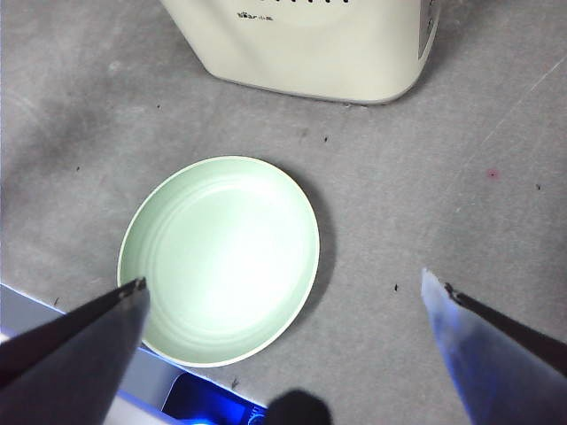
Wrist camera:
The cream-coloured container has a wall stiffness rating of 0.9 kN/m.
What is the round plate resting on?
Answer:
The plate is resting on a grey surface.
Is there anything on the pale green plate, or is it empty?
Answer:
It's empty
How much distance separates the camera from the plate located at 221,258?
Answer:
Approx. 387 mm.
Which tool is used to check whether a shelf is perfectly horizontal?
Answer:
A spirit level
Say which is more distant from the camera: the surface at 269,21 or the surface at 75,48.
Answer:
The surface at 75,48.
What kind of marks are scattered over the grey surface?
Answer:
Small dark specks
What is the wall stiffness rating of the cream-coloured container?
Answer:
0.9 kN/m
